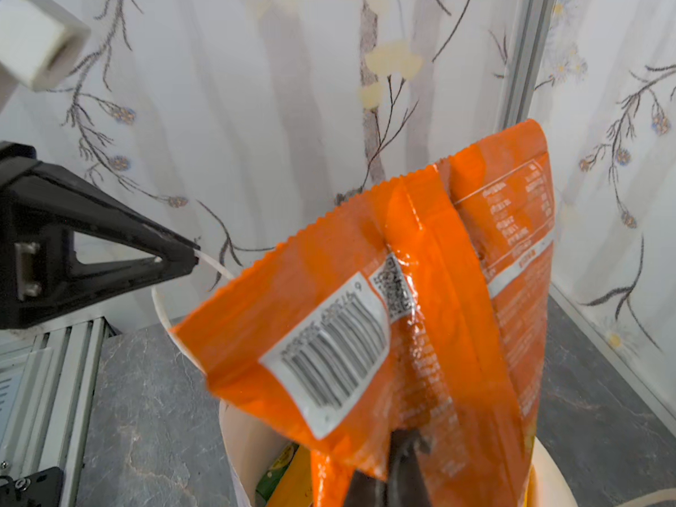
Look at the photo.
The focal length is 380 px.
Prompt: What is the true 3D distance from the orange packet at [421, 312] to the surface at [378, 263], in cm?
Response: 1.6 cm

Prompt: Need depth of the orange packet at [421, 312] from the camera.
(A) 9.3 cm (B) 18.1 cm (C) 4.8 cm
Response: (A) 9.3 cm

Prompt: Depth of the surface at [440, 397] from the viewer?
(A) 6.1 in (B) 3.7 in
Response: (B) 3.7 in

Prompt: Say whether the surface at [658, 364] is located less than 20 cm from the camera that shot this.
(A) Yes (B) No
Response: (B) No

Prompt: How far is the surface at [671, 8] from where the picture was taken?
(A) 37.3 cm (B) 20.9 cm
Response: (A) 37.3 cm

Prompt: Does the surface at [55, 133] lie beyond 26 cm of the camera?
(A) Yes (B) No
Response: (A) Yes

